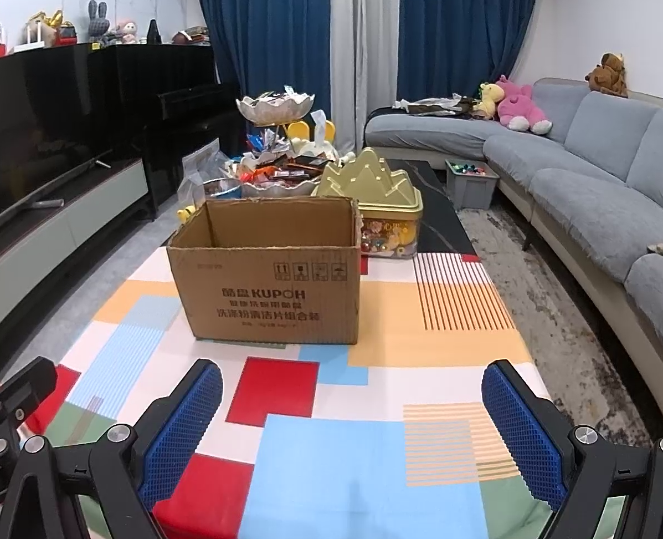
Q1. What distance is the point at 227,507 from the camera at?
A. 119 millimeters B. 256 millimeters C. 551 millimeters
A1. B

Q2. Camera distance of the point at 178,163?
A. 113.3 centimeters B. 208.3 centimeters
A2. B

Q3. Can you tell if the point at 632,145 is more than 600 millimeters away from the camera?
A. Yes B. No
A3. A

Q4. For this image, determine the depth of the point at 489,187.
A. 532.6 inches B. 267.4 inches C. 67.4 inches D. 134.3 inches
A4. C

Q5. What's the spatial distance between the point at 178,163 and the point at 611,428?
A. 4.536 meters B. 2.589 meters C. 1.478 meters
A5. B

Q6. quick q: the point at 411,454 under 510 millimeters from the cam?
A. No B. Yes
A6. B

